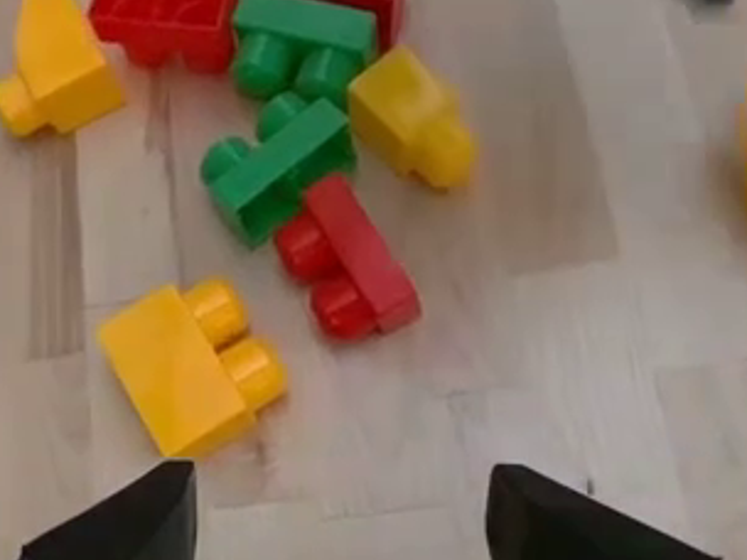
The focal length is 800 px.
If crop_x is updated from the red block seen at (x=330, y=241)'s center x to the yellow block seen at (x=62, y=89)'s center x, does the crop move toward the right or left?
left
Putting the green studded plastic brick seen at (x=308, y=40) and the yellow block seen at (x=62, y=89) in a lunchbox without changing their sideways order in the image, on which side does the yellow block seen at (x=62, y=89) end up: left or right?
left
